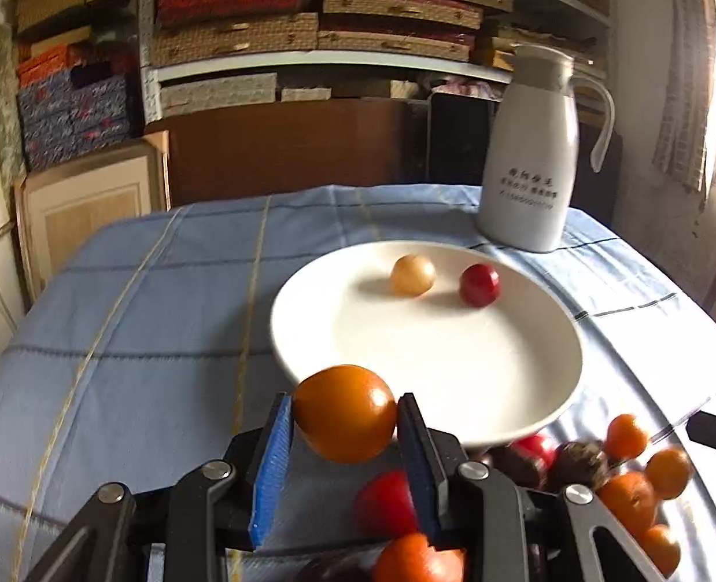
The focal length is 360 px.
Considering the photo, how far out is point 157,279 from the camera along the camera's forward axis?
1.223 ft

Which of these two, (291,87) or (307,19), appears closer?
(307,19)

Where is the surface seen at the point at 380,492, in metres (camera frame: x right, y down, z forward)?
(0.012, 0.098, 0.154)

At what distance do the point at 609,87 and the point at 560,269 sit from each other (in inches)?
59.86

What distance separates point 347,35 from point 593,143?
1.03 metres

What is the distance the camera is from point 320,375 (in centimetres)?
12.1

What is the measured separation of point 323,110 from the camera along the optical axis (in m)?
1.06

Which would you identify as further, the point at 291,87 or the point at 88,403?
the point at 291,87

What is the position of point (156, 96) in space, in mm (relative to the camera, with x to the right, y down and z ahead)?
(-653, -661, 912)

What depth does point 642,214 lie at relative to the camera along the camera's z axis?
45.51 inches

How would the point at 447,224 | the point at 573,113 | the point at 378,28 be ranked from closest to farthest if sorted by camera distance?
the point at 573,113 → the point at 447,224 → the point at 378,28

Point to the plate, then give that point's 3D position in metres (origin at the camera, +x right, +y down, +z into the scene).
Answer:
(465,364), at (0.086, 0.057, 0.271)

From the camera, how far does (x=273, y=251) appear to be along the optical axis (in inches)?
17.03

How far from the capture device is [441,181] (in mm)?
1170

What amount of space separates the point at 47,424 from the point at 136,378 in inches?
3.69

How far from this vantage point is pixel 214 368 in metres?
0.26

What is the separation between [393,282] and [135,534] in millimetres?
314

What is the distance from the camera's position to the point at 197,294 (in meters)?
0.35
